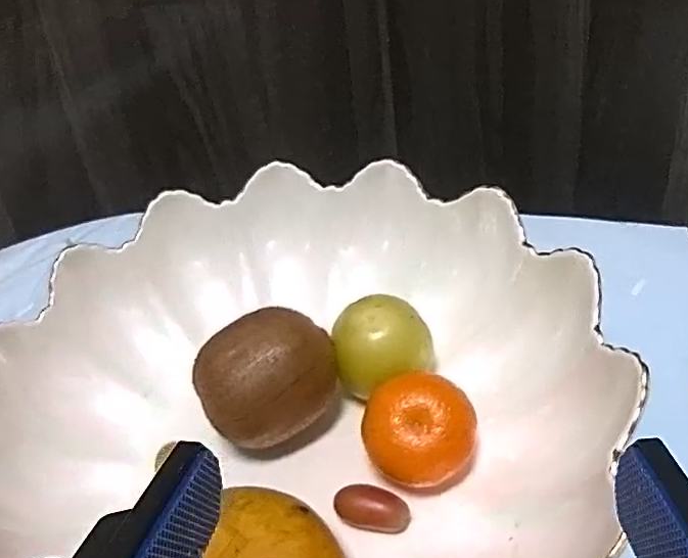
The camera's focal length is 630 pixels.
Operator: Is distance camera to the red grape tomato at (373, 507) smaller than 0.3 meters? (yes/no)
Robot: yes
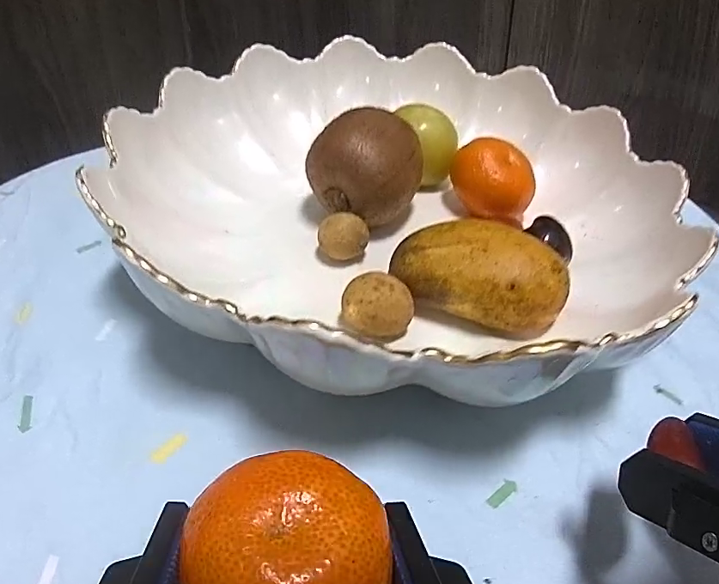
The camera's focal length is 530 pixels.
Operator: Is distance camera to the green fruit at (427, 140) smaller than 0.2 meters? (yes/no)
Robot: no
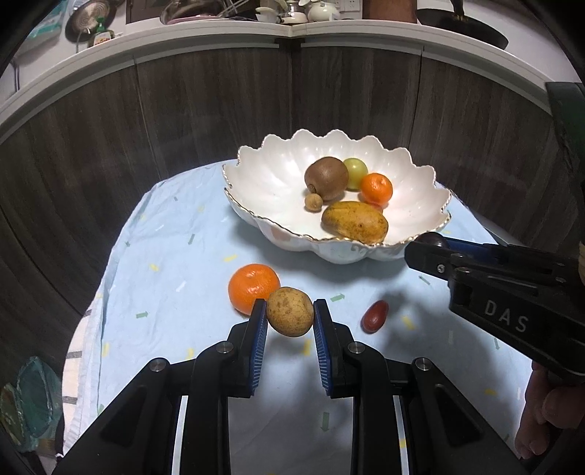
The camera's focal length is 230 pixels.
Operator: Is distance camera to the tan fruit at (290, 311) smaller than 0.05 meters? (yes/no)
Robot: no
